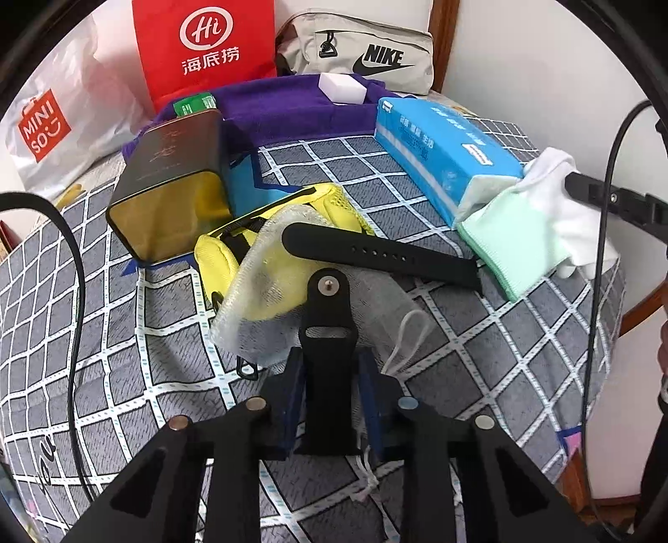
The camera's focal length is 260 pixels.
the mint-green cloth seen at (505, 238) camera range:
5 in
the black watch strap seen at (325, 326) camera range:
5 in
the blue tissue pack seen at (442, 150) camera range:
6 in
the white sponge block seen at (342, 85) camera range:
11 in
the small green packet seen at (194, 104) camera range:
9 in
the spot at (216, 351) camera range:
5 in
